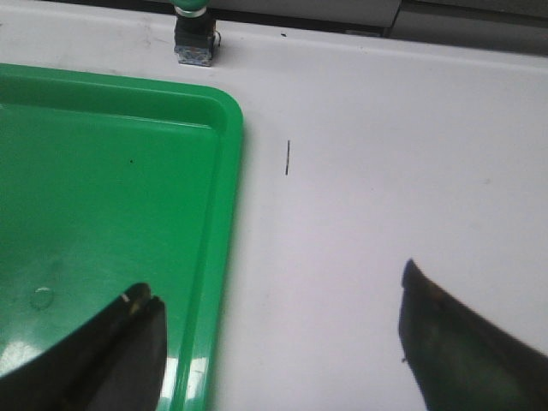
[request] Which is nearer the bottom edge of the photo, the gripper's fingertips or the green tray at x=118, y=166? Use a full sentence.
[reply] The gripper's fingertips are nearer the bottom of the photo than the green tray at x=118, y=166.
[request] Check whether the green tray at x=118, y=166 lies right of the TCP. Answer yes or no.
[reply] No
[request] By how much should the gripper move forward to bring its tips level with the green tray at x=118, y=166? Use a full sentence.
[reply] In the gripper's forward direction, the gap from the tips to the green tray at x=118, y=166 measures 0.25 meters.
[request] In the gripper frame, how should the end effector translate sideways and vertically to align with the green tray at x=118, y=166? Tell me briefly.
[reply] You'd move 0.14 meters left and 0.03 meters down.
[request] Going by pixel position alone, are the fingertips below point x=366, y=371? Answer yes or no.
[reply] No.
